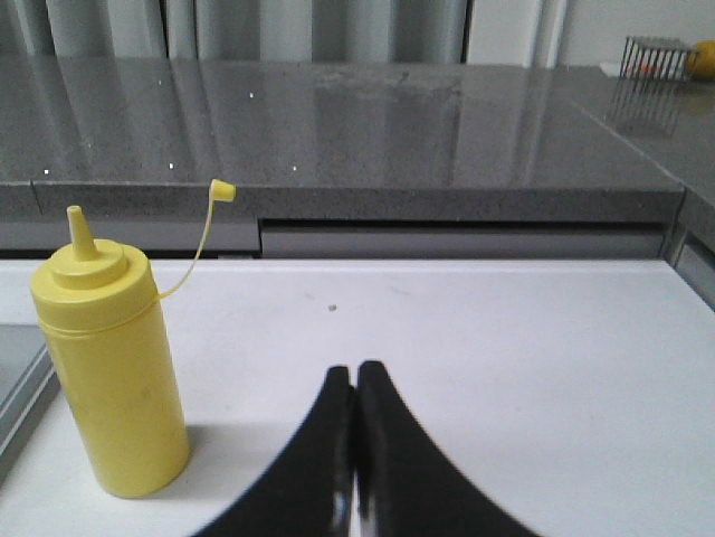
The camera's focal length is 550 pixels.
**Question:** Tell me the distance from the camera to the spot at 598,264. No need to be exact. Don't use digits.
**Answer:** sixty-three centimetres

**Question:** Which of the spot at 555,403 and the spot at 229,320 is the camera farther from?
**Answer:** the spot at 229,320

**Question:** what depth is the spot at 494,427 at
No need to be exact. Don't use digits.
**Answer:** forty-two centimetres

